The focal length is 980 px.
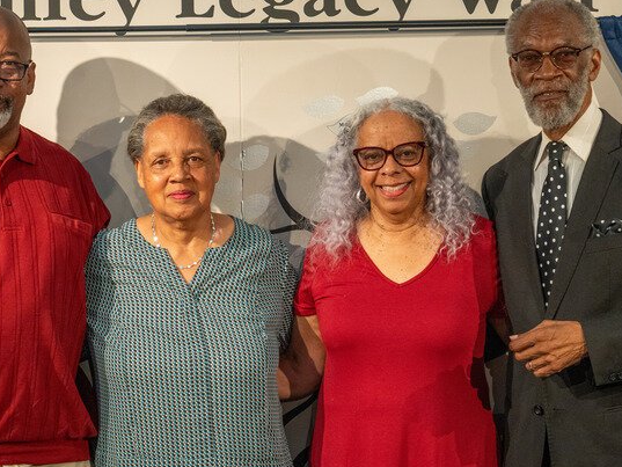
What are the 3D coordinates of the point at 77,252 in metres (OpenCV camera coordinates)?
(-0.70, 0.06, 2.88)

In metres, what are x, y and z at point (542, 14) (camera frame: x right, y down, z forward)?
(0.70, -0.66, 2.98)

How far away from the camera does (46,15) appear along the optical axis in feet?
11.5

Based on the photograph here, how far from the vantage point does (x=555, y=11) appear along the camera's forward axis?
297 cm

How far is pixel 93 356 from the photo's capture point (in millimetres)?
2930

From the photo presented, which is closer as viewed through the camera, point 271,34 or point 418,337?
point 418,337

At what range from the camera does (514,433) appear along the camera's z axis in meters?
2.88

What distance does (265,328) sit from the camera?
289cm

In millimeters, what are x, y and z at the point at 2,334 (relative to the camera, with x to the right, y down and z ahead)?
(-849, 278, 2663)

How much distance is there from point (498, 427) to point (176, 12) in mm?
1874

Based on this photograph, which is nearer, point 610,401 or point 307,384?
point 610,401

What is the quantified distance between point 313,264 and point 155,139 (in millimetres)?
621

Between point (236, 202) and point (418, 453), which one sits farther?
point (236, 202)

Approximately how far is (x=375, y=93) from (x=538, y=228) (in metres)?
0.95

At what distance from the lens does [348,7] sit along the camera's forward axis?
3549 mm

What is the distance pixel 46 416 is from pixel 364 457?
0.92m

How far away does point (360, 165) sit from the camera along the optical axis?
9.70ft

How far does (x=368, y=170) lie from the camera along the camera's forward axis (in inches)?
115

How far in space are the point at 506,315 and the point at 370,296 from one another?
482 mm

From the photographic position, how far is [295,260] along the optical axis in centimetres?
354

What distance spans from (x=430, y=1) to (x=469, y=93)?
36 cm
